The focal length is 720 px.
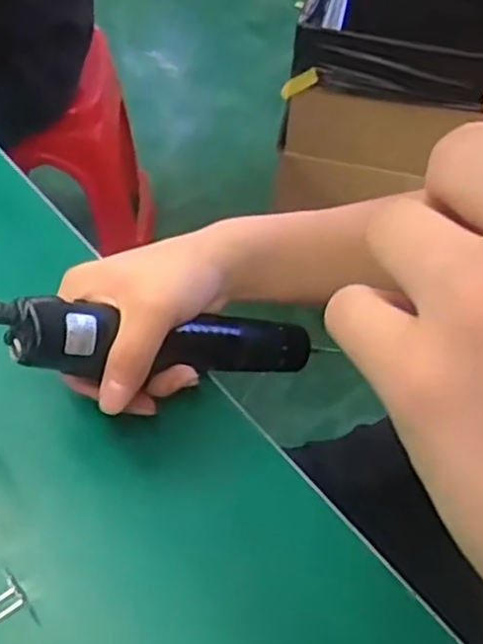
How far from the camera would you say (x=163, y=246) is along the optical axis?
419 mm

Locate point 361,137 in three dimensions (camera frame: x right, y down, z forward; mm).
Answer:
(176, -271, 1089)

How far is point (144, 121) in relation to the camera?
1695 mm

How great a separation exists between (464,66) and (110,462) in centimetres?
80.0

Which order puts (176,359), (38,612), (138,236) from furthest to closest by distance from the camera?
(138,236) > (176,359) > (38,612)

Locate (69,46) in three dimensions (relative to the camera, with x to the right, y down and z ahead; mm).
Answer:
(-234, -373, 1002)

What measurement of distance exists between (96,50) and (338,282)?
0.968 meters

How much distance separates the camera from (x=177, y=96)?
1766 mm

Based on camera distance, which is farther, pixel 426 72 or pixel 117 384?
pixel 426 72

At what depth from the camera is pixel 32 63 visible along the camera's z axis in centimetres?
94.7

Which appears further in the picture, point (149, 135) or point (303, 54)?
point (149, 135)

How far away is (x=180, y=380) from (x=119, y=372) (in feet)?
0.153

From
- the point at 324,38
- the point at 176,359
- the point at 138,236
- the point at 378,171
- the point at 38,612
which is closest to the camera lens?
the point at 38,612

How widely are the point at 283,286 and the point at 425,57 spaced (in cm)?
66.1

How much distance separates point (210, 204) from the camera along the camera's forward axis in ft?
4.453

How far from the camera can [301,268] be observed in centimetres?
45.1

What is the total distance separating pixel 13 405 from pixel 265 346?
160mm

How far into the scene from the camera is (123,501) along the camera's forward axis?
15.94 inches

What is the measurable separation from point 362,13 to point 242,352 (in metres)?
1.096

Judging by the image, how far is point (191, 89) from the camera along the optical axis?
5.923 feet

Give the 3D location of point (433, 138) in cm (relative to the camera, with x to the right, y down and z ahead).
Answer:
(27.2, -26.0, 105.1)

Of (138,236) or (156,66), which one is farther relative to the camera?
(156,66)

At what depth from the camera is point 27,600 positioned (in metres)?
0.360
